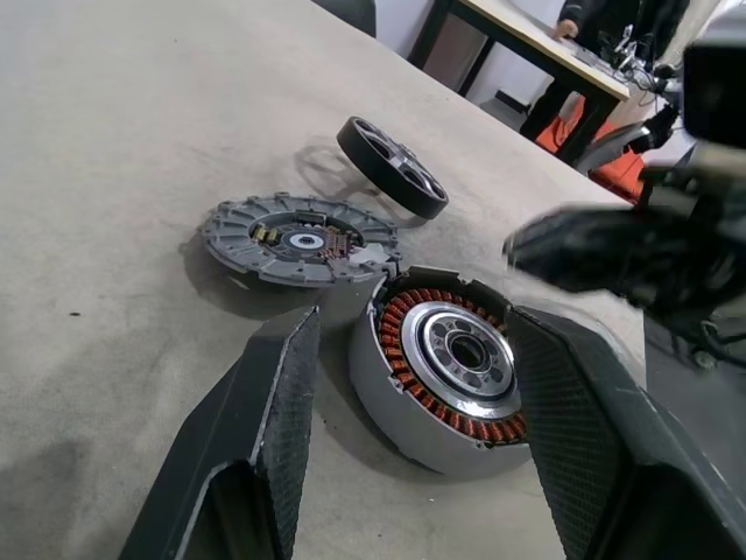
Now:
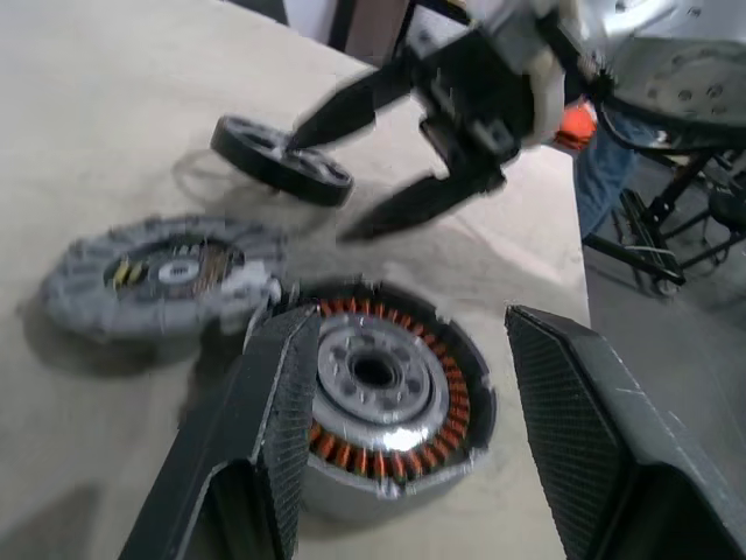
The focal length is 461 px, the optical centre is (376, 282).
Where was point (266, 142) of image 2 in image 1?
[383, 149]
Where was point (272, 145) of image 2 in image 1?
[388, 152]
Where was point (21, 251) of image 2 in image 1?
[183, 203]
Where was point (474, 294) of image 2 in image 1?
hidden
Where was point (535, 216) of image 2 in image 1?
hidden
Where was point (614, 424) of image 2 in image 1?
on the gripper
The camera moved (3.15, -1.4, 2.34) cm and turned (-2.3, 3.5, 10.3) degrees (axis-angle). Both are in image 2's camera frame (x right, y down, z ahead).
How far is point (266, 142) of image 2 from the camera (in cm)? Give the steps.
Same point in image 1: (383, 149)
Lens distortion: small
Without the rotation = (383, 149) rotated by (2.3, -3.5, -10.3) degrees = (329, 132)
Parallax in x = 329 − 266 = 63 px
Pixels from centre = 329 − 376 = -47 px
Depth = (focal length × move right − pixels from centre × move ahead) / parallax = (461 × 3.15 − (-47) × 2.34) / 63 = (1452.15 − (-109.98)) / 63 = 1562.13 / 63 = 24.8 cm
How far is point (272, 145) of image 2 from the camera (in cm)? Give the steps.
Same point in image 1: (388, 152)
Lens distortion: small
Without the rotation = (388, 152) rotated by (2.3, -3.5, -10.3) degrees = (334, 134)
Parallax in x = 334 − 272 = 62 px
Pixels from centre = 334 − 376 = -42 px
Depth = (focal length × move right − pixels from centre × move ahead) / parallax = (461 × 3.15 − (-42) × 2.34) / 62 = (1452.15 − (-98.28)) / 62 = 1550.43 / 62 = 25.0 cm
